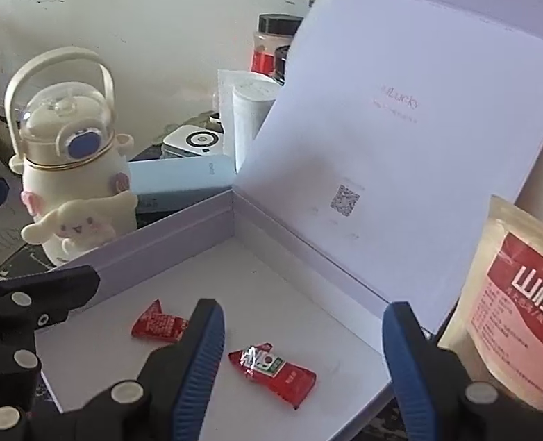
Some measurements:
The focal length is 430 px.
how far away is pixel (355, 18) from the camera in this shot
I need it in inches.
13.2 in
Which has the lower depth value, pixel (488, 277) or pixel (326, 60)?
pixel (488, 277)
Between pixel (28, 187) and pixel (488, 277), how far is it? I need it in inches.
13.4 in
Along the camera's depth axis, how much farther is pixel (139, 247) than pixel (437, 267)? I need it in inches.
3.1 in
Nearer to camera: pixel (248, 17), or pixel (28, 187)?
pixel (28, 187)
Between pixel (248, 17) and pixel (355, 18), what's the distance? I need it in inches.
10.1 in
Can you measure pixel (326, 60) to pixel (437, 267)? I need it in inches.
7.7 in
